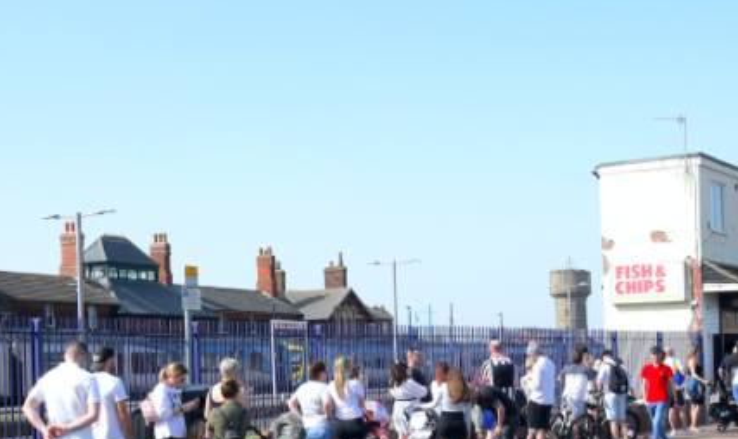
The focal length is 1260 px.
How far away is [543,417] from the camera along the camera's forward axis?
19204mm

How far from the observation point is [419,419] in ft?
55.0

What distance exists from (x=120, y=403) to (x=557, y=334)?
1545 cm

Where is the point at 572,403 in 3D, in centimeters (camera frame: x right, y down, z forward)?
(346, 312, 2115)

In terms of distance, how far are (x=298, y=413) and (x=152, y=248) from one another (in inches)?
2548

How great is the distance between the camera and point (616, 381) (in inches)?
828

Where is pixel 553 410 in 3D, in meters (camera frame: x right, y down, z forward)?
(3.18, 3.28, 21.40)

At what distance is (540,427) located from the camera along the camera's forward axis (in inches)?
760

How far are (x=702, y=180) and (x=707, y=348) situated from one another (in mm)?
4473

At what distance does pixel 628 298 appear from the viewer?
34.0 meters

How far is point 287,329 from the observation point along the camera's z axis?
712 inches

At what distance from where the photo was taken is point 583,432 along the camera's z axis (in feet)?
70.6

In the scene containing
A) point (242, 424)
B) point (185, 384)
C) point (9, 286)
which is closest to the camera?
point (242, 424)

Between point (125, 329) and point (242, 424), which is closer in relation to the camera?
point (242, 424)

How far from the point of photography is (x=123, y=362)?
15.1 metres

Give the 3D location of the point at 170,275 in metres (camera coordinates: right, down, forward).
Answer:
(-12.27, 3.49, 78.10)

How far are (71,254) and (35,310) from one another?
9332 millimetres

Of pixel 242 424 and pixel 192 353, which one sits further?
pixel 192 353

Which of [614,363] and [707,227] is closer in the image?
[614,363]

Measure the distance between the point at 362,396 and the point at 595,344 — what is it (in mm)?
11125

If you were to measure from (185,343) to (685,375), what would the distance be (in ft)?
48.9

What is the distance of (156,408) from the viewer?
1277cm

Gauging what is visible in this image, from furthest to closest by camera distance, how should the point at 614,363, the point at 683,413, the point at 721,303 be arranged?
the point at 721,303 > the point at 683,413 > the point at 614,363
